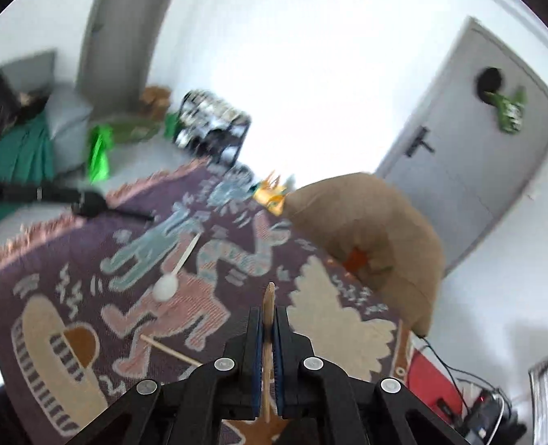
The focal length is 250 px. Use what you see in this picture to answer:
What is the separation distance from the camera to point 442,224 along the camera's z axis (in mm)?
1416

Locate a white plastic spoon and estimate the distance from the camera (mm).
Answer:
(175,274), 382 mm

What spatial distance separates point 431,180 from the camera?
4.499 feet

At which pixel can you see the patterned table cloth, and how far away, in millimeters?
[327, 318], 444 millimeters

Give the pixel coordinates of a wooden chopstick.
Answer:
[270, 297]

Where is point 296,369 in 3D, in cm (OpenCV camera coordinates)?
(0.8, 5.0, 7.5)

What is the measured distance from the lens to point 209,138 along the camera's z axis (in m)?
1.90

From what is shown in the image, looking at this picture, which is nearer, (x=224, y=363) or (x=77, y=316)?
(x=224, y=363)

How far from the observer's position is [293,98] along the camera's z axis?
167.4 centimetres

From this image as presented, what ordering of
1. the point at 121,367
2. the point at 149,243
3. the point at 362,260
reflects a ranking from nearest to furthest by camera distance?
1. the point at 121,367
2. the point at 149,243
3. the point at 362,260

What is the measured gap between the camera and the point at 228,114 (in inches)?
68.51

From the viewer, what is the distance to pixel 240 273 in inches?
17.44

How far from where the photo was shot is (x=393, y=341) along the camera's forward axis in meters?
0.46

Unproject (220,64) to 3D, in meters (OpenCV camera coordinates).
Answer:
(-0.445, -1.404, 1.843)

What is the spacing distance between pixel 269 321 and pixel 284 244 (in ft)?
1.45

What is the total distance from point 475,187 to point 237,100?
189.4cm

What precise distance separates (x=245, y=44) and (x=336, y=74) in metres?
0.81

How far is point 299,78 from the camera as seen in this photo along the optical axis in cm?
158.5

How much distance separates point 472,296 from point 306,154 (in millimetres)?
1452

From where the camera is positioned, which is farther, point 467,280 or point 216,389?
point 467,280
